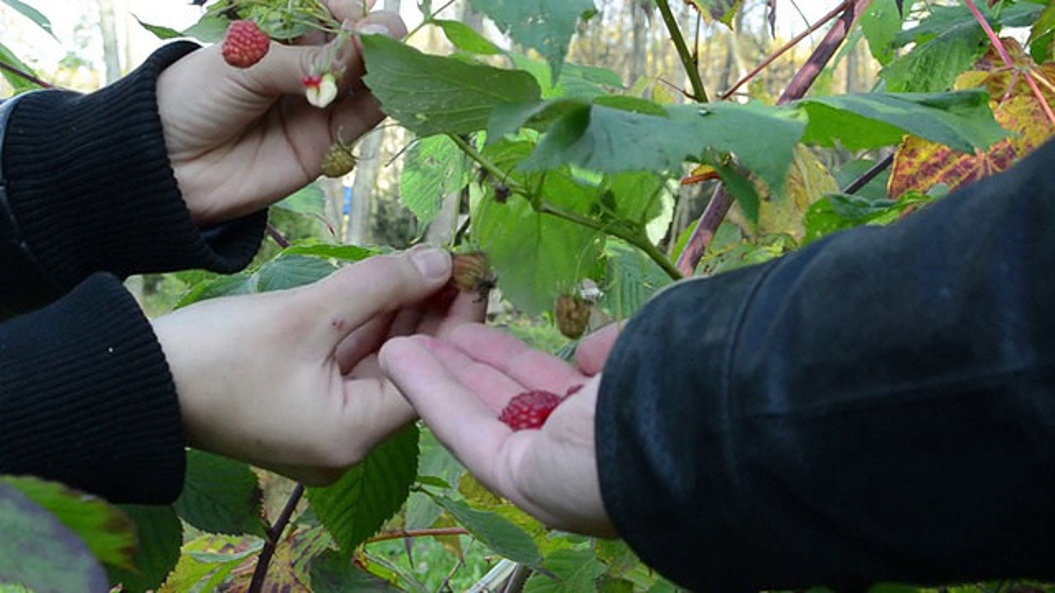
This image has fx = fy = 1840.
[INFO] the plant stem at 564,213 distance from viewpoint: 0.73m
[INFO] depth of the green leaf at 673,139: 0.63m
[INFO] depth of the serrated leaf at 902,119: 0.70m
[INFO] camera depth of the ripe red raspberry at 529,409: 0.68m
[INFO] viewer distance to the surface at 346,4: 0.76m
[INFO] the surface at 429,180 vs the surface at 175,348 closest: the surface at 175,348
